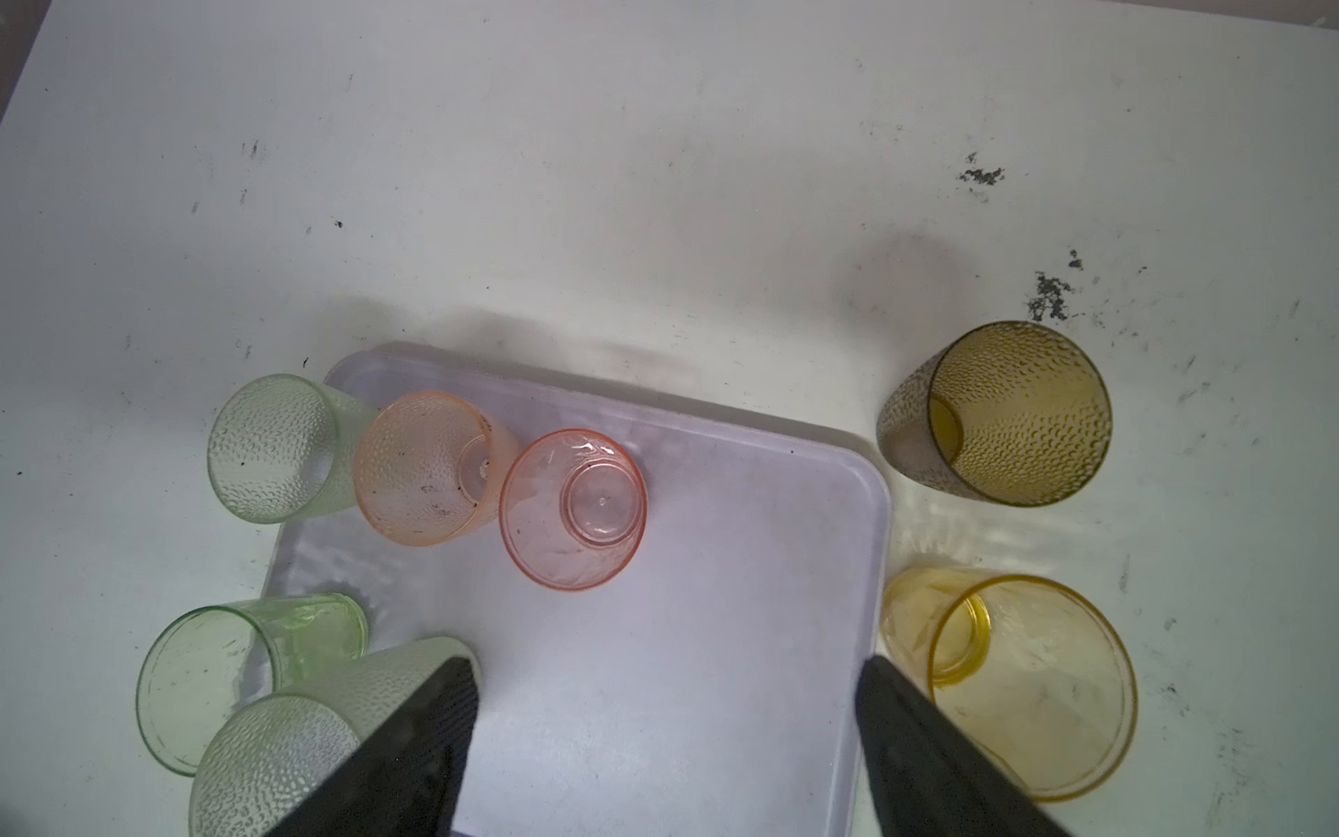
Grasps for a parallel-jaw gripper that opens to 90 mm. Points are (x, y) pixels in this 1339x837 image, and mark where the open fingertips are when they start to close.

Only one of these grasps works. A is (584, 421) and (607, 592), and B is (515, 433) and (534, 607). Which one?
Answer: A

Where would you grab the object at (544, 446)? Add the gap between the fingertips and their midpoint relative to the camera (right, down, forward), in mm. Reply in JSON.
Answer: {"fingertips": [[577, 423], [612, 587]], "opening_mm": 85, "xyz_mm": [-40, 48, 258]}

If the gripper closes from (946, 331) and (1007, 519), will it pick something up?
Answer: Yes

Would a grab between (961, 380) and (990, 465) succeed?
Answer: No

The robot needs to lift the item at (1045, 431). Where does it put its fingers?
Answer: [[947, 331], [1005, 519]]

